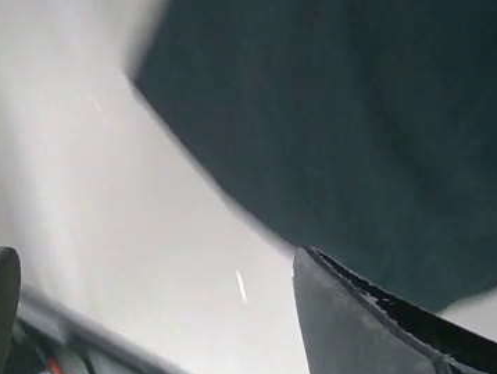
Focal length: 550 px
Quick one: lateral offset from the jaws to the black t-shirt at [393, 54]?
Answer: Right: 0.09 m.
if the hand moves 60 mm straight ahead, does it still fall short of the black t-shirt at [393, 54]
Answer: Yes.
